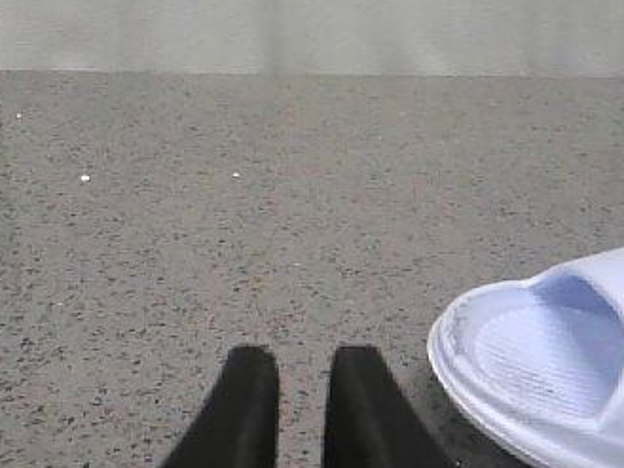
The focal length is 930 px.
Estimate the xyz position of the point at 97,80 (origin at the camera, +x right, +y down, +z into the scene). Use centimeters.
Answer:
(-14.1, -10.1, 60.7)

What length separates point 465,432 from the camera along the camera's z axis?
0.928 ft

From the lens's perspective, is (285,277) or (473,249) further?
(473,249)

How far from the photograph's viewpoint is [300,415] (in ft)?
0.946

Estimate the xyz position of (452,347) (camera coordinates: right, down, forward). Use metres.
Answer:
(0.039, 0.031, 0.265)

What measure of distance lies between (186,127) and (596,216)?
0.229 m

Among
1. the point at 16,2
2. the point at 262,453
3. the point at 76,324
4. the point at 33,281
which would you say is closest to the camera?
the point at 262,453

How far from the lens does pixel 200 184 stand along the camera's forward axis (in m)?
0.450

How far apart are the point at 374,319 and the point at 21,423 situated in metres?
0.126

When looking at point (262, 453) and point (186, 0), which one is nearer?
point (262, 453)

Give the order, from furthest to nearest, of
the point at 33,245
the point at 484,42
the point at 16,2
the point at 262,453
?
the point at 484,42 → the point at 16,2 → the point at 33,245 → the point at 262,453

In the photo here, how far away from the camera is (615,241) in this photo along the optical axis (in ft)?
1.336

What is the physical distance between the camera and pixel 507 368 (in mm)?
275

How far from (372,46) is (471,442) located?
0.416m

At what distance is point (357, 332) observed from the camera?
33.2 centimetres

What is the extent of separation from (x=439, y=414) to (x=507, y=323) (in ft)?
0.120

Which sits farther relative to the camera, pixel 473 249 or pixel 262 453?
pixel 473 249

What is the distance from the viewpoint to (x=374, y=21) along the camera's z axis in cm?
64.1

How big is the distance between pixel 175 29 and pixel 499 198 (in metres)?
0.277

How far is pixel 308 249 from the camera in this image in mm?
390

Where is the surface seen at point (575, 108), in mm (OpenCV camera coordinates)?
(165, -78, 582)

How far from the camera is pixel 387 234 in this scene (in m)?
0.406

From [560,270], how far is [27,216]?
0.231m
